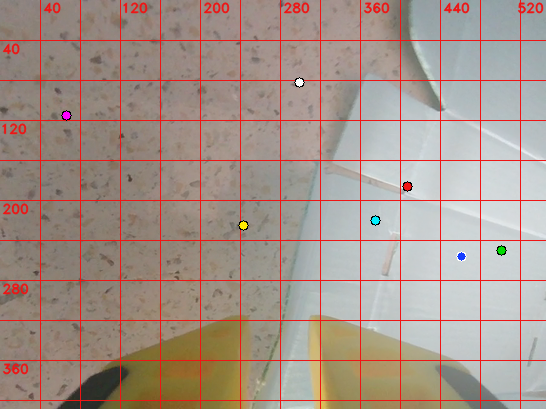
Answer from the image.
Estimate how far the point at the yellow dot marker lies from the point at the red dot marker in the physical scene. It comes to 0.08 metres.
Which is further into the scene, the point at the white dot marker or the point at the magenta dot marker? It would be the point at the white dot marker.
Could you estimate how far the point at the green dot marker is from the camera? Approximately 0.19 metres.
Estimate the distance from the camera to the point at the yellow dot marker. Approximately 0.12 metres.
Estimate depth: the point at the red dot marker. Looks like 0.15 metres.
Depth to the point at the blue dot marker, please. About 0.18 metres from the camera.
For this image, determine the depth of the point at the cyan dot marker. The point at the cyan dot marker sits about 0.15 metres away.
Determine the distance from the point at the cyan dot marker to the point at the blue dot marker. About 0.06 metres.
